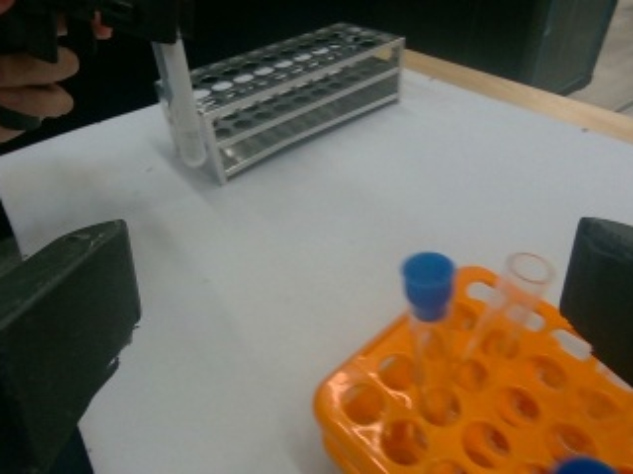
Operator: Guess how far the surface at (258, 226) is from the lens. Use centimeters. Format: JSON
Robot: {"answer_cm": 35.5}
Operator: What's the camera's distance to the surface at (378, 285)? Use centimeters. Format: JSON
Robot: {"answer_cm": 29.7}
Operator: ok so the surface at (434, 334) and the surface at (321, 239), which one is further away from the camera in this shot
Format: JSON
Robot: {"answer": "surface at (321, 239)"}
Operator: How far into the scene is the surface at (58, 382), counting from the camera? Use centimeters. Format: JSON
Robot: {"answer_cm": 6.4}
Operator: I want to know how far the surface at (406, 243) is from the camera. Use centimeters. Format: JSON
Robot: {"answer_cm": 32.6}
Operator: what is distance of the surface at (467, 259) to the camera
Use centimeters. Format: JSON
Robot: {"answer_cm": 30.9}
